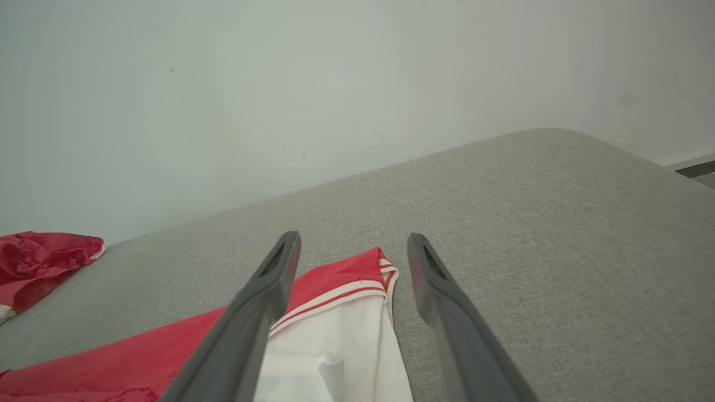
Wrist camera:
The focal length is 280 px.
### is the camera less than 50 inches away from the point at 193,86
yep

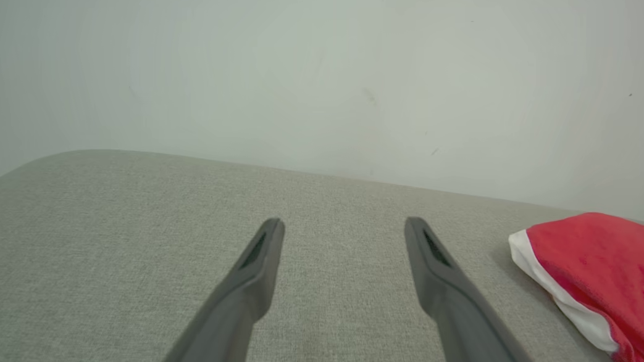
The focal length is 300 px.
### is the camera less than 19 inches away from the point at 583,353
yep

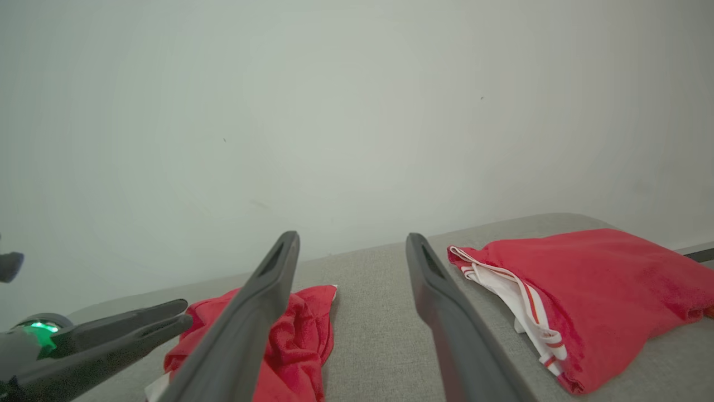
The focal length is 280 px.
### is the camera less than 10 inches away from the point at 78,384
yep

